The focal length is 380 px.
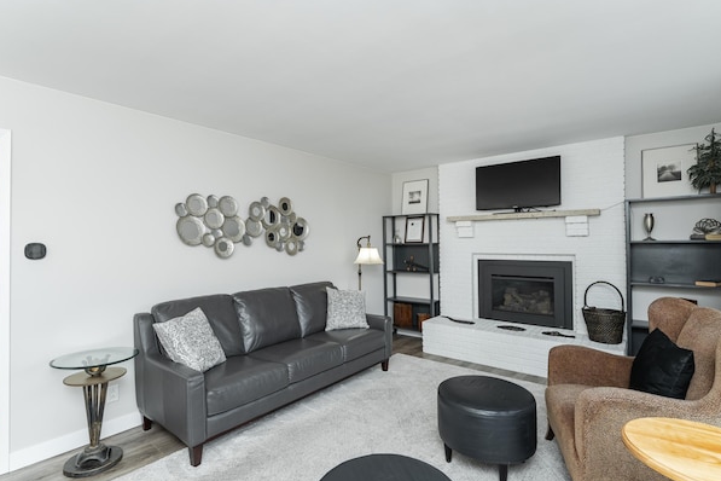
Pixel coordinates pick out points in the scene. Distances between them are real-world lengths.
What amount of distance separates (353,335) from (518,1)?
3011mm

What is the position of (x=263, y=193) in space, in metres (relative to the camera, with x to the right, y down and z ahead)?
(-1.05, -0.51, 4.10)

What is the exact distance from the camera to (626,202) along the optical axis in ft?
12.8

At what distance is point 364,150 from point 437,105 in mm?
1553

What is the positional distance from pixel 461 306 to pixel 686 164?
9.28 feet

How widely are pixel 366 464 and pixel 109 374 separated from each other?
6.32 ft

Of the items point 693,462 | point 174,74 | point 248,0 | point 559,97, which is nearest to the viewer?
point 693,462

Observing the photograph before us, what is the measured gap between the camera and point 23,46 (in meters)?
2.07

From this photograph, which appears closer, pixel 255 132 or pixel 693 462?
pixel 693 462

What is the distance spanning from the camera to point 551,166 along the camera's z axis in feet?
14.6

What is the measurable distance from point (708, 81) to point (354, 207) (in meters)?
3.70

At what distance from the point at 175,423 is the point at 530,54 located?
10.6 ft

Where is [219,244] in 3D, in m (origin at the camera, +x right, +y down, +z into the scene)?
(-1.37, 0.04, 3.62)

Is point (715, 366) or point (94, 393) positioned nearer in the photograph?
point (715, 366)

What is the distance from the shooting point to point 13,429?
240 cm

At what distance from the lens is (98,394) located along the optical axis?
2.47 m

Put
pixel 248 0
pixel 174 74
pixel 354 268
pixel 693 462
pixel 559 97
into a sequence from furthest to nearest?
1. pixel 354 268
2. pixel 559 97
3. pixel 174 74
4. pixel 248 0
5. pixel 693 462

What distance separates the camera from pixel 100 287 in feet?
9.31

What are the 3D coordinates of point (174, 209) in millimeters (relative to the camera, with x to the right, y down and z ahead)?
(-1648, -272, 3313)

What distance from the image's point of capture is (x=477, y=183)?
196 inches

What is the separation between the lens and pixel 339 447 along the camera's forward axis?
260 cm

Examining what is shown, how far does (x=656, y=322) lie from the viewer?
258cm

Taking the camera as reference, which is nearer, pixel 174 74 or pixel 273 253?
pixel 174 74
